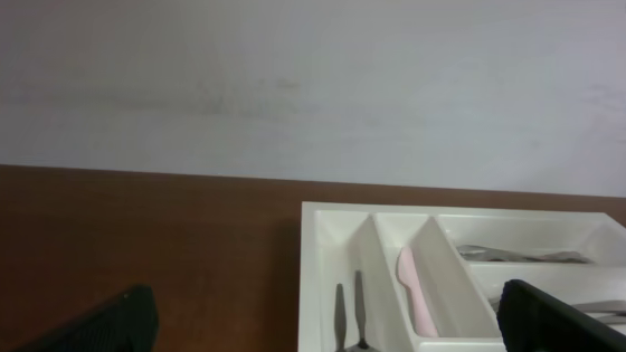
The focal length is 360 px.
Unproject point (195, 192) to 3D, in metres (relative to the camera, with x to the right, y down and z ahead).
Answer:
(-0.187, 0.027, 0.588)

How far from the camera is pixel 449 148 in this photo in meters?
0.625

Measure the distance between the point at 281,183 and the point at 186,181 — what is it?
6.27 inches

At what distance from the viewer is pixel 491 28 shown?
0.548m

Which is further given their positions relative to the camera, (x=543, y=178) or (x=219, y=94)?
(x=543, y=178)

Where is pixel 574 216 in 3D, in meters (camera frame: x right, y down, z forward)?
(0.363, 0.056, 0.483)

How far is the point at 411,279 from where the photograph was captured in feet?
1.378

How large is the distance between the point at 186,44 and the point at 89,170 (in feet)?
0.913

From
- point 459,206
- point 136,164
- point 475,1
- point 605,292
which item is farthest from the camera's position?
point 136,164

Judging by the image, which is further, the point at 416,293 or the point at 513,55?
the point at 513,55

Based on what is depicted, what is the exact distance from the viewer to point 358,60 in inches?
22.44

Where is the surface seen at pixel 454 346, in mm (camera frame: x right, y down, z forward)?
(114, 138, 287)

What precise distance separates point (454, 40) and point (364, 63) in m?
0.144

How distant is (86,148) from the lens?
2.067 feet

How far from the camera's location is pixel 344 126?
0.612 metres

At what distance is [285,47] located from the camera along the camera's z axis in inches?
22.22

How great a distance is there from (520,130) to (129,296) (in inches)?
26.40

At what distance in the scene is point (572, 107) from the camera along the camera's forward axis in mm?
595

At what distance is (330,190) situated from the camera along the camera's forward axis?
2.032ft

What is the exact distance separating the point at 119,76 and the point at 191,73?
11.5 cm

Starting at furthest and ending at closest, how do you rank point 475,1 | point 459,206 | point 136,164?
point 136,164 → point 459,206 → point 475,1

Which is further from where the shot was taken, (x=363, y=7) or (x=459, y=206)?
(x=459, y=206)

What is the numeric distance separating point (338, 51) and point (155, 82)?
293 mm
